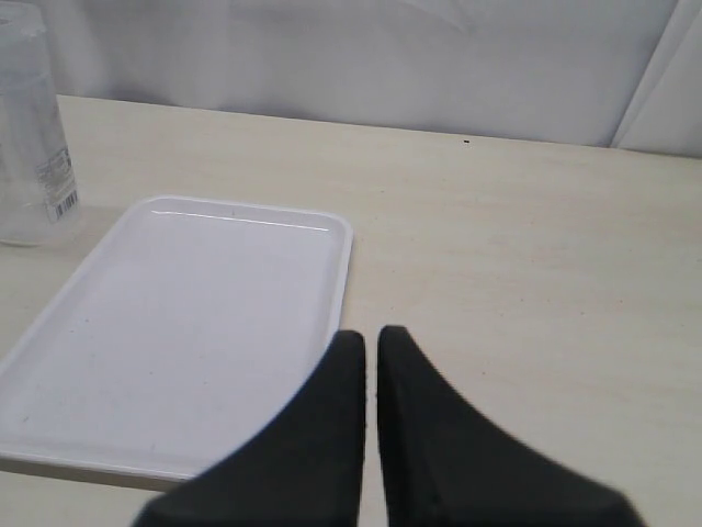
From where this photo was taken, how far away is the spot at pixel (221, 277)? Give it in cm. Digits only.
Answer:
40.7
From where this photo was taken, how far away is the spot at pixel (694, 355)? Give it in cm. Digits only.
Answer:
38.1
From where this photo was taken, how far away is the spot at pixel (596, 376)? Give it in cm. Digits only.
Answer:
35.8
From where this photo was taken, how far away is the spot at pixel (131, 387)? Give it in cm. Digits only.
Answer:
31.7
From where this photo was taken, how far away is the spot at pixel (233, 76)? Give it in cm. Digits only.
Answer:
65.3
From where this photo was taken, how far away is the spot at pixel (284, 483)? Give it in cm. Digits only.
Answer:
5.9
